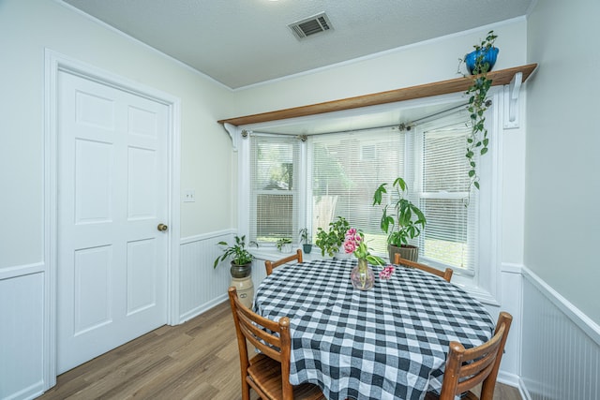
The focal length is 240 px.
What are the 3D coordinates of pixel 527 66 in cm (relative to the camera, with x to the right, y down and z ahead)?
(137, -80, 144)

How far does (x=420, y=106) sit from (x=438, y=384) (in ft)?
6.17

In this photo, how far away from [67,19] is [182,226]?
1.70 m

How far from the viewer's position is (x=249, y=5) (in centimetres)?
159

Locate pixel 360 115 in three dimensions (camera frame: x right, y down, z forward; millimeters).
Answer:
(562, -784, 2223)

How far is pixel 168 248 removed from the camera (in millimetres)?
2295

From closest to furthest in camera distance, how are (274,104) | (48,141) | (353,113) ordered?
(48,141), (353,113), (274,104)

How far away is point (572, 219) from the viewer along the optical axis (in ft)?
3.60

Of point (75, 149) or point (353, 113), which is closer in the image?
point (75, 149)

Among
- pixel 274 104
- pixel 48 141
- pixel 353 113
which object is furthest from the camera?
pixel 274 104

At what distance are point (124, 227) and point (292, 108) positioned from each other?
1.86 m

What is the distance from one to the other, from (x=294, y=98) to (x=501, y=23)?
5.60 feet

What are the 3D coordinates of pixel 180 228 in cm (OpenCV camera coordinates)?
(-116, 27, 232)

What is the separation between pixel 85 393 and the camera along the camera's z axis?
1.51 meters

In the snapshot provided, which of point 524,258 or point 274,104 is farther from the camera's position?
point 274,104

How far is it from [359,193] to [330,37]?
1490 millimetres

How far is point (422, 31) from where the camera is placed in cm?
183

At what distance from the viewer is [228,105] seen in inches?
113

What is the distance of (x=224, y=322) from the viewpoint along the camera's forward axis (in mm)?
2395

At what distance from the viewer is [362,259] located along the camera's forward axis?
4.43 ft

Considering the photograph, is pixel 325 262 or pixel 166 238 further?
pixel 166 238

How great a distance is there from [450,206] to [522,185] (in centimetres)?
52

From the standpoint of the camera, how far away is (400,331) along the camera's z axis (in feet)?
3.02
